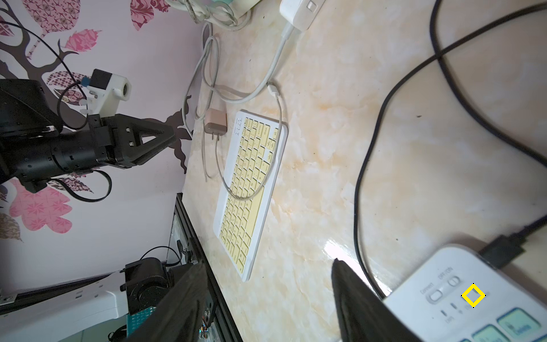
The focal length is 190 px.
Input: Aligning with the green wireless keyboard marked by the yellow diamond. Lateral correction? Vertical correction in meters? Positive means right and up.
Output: 0.125, -0.030
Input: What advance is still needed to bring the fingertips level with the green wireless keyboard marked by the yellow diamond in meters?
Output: 0.009
